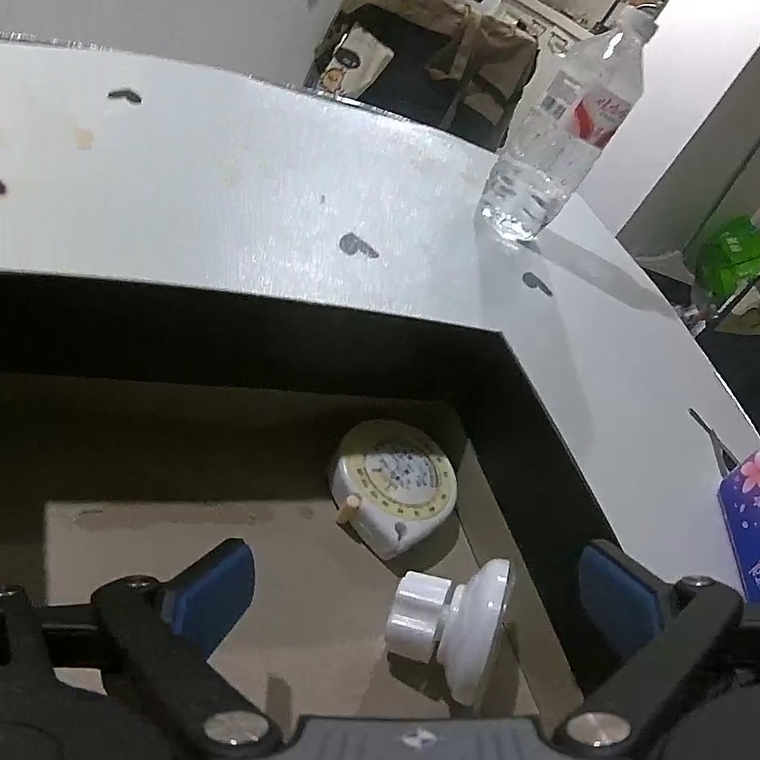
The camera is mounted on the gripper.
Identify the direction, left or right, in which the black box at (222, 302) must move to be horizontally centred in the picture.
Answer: Right
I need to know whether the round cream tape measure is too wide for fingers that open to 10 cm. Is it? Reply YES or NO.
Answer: NO
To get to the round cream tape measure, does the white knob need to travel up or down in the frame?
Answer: Up
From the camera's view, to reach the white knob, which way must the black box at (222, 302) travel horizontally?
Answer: Right
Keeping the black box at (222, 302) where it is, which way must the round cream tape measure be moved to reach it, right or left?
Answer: Left
